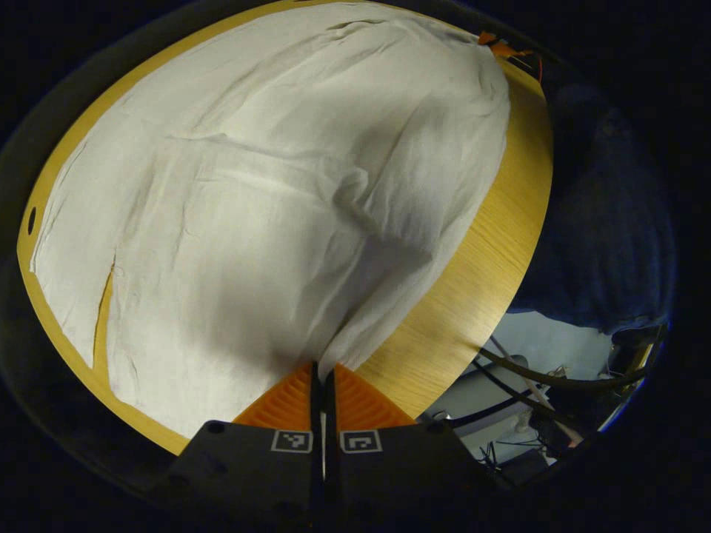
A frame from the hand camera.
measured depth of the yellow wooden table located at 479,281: 6 inches
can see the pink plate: No
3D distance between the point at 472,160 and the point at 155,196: 9 inches
